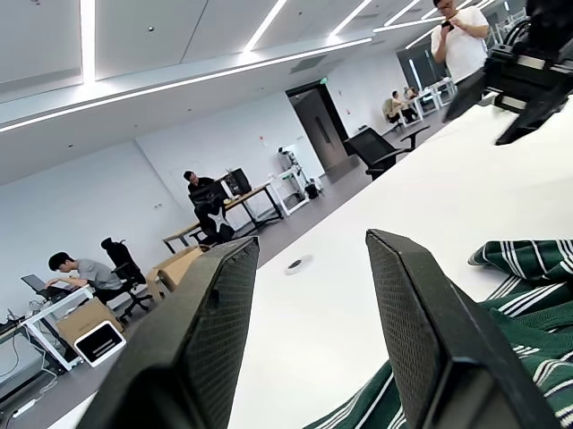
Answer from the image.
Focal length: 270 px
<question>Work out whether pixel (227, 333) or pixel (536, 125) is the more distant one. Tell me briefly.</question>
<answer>That would be pixel (536, 125).</answer>
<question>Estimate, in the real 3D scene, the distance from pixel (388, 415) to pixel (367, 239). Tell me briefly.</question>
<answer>approx 6.3 inches</answer>
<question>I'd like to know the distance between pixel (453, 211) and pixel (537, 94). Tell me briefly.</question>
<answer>The distance is about 9.2 inches.</answer>
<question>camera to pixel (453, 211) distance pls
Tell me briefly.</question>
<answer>About 17.5 inches from the camera.</answer>
